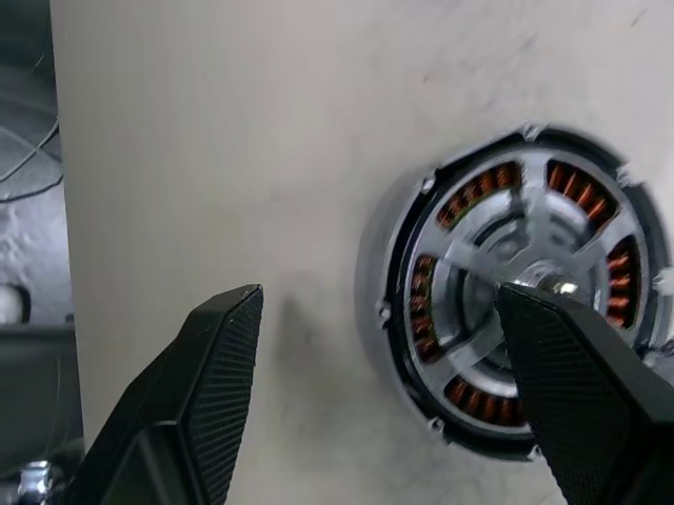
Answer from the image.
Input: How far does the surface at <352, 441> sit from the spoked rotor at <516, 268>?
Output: 7.2 centimetres.
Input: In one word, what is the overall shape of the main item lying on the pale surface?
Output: Round
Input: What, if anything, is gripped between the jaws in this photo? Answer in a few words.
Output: Nothing, the jaws are open
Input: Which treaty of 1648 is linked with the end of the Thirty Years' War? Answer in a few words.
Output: The Peace of Westphalia
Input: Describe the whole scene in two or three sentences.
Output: A metal motor-like part with a spoked face and copper windings rests on a pale, slightly marked surface. Two black ridged gripper fingers reach in from the bottom, one of them overlapping the part in view. A darker area with thin wires is visible past the left edge of the surface.
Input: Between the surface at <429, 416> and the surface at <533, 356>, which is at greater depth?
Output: The surface at <429, 416>.
